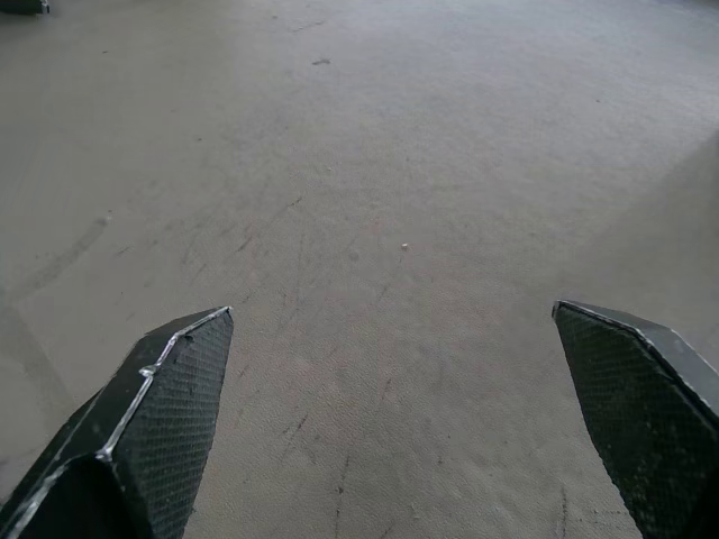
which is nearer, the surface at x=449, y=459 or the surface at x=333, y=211 surface at x=449, y=459
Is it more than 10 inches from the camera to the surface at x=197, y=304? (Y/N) N.
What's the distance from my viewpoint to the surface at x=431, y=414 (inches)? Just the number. 4.4
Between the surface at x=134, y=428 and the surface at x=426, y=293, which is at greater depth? surface at x=426, y=293
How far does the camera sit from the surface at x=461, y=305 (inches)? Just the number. 5.3
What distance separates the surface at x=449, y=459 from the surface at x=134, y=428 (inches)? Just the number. 2.9
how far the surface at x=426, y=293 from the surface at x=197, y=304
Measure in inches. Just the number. 2.8
